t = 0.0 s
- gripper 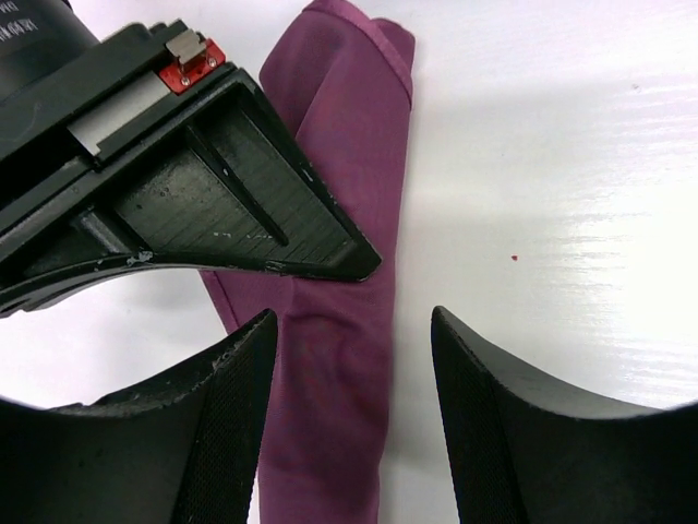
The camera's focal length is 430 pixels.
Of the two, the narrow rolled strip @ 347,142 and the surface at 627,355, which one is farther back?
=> The narrow rolled strip @ 347,142.
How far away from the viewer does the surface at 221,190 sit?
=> 12.9 cm.
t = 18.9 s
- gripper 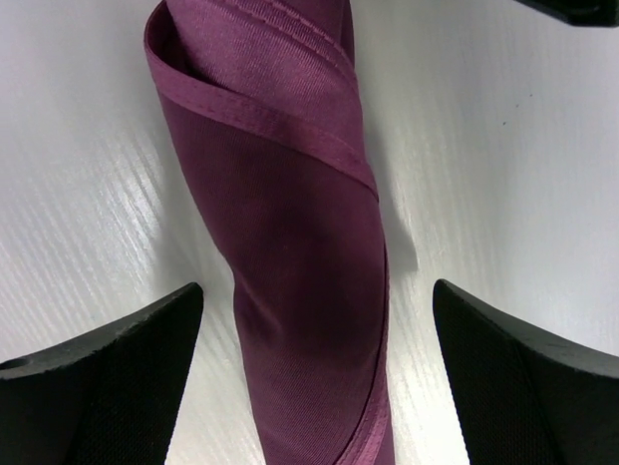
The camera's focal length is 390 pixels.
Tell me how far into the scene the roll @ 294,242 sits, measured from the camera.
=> 11.4 cm.
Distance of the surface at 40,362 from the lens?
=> 7.1 cm.
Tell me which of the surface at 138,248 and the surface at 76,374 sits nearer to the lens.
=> The surface at 76,374.
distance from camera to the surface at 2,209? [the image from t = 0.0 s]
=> 10.7 cm.
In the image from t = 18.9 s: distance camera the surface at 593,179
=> 15.4 cm.
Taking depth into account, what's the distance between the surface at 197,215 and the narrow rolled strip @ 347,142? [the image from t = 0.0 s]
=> 7.1 cm.
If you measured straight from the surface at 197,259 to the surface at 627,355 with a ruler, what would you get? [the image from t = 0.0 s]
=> 14.0 cm.
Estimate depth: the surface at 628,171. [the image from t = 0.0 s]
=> 14.5 cm.
